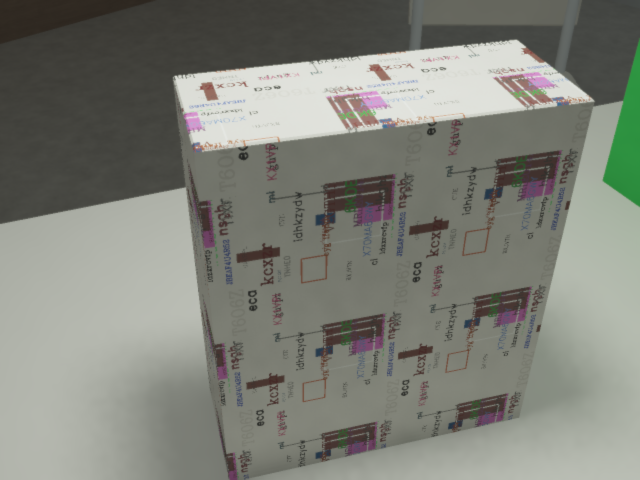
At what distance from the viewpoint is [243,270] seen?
296mm

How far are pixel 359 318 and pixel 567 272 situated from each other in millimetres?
231

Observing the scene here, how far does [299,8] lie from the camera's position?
12.067 ft

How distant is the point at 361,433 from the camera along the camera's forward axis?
0.375 meters

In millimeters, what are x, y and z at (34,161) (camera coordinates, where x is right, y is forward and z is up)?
(-938, 2484, 258)

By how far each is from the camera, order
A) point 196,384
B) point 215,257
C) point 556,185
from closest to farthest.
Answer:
point 215,257
point 556,185
point 196,384

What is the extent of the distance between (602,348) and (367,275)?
0.668 ft

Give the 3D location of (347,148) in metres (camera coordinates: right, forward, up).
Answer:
(0.010, 0.276, 0.033)

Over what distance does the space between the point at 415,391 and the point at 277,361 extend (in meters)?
0.078

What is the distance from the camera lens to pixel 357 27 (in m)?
3.475

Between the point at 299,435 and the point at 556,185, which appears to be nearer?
the point at 556,185

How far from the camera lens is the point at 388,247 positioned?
0.309 meters

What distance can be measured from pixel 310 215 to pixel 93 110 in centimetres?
267.1

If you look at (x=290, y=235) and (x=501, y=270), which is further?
(x=501, y=270)

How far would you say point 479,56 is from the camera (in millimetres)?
328

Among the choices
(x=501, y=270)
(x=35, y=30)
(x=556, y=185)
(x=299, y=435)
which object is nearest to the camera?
(x=556, y=185)

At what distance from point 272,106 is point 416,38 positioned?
1691mm

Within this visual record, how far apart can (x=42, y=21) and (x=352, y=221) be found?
347.9 cm

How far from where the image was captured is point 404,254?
1.030ft

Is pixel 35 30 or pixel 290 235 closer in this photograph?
pixel 290 235

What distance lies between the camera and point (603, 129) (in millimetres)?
669

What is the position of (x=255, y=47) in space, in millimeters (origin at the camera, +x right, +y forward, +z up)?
(-280, 3277, 835)

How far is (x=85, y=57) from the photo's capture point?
3.182 metres
